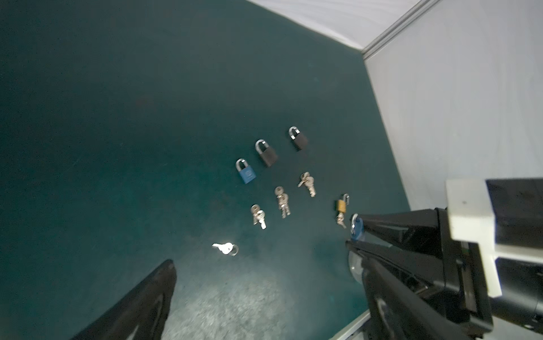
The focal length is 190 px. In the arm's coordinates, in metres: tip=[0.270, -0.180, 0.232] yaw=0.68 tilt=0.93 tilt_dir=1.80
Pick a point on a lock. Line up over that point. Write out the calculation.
Lock: at (300, 139)
Going straight down, the gripper lands at: (188, 249)
Error right in the image ≈ 0.211 m
Error up in the image ≈ 0.206 m
Image right, in the arm's axes = (cos(yaw), sin(yaw)) = (cos(0.68), sin(0.68)) = (0.778, 0.629)
Image up, in the arm's axes = (-sin(yaw), cos(yaw)) = (-0.629, 0.778)
Move = error right × image right + error up × image up = 0.211 × (0.778, 0.629) + 0.206 × (-0.629, 0.778) = (0.035, 0.293) m
Target = tip + move = (0.270, -0.180) + (0.035, 0.293) = (0.305, 0.113) m
Distance to move = √(0.035² + 0.293²) = 0.295 m
Lined up before moving (within 0.02 m)? 0.295 ≥ 0.02, so no
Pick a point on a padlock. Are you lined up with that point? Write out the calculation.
Padlock: at (268, 155)
Going straight down, the gripper lands at: (188, 249)
Error right in the image ≈ 0.128 m
Error up in the image ≈ 0.155 m
Image right, in the arm's axes = (cos(yaw), sin(yaw)) = (cos(0.68), sin(0.68)) = (0.778, 0.629)
Image up, in the arm's axes = (-sin(yaw), cos(yaw)) = (-0.629, 0.778)
Move = error right × image right + error up × image up = 0.128 × (0.778, 0.629) + 0.155 × (-0.629, 0.778) = (0.002, 0.201) m
Target = tip + move = (0.270, -0.180) + (0.002, 0.201) = (0.272, 0.021) m
Distance to move = √(0.002² + 0.201²) = 0.201 m
Lined up (within 0.02 m)? 0.201 ≥ 0.02, so no
